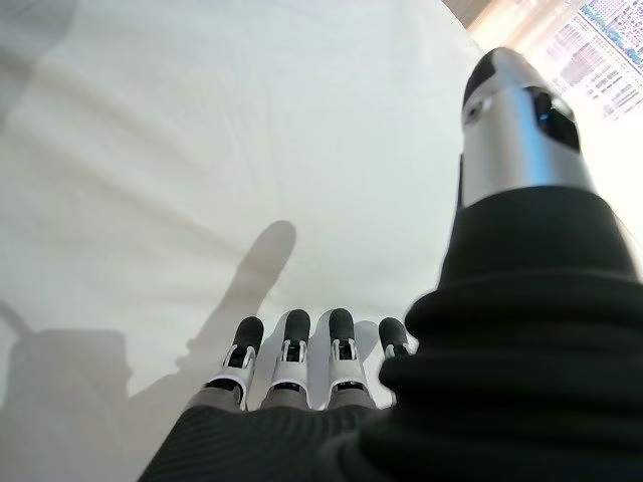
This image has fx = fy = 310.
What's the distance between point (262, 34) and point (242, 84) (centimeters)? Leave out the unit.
3.3

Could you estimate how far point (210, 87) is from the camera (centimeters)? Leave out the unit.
16.6

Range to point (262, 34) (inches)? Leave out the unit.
6.9

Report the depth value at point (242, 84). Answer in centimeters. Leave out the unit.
16.9

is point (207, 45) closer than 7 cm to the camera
no

